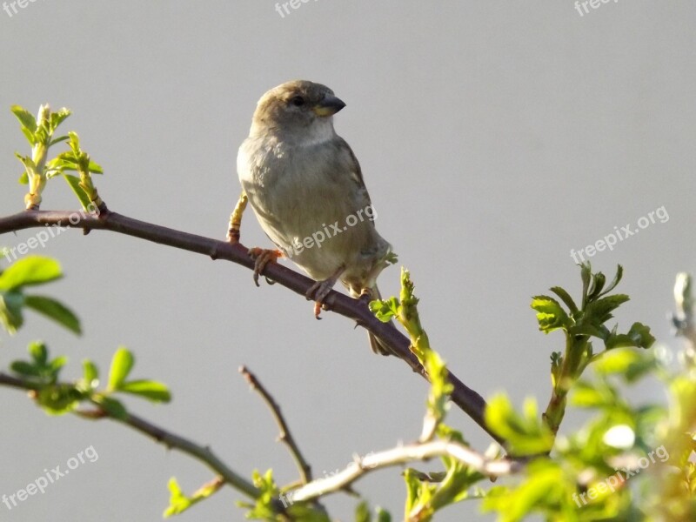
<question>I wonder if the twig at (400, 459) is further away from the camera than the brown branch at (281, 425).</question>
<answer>no</answer>
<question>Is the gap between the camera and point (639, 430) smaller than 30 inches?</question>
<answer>yes</answer>
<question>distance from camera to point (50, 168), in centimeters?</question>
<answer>83.2 centimeters from the camera.</answer>
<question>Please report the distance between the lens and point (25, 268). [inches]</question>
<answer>Estimated at 21.8 inches.</answer>
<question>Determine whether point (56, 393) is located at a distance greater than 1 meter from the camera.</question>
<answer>no</answer>
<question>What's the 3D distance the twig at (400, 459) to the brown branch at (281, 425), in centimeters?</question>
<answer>I get 11.8 centimeters.</answer>
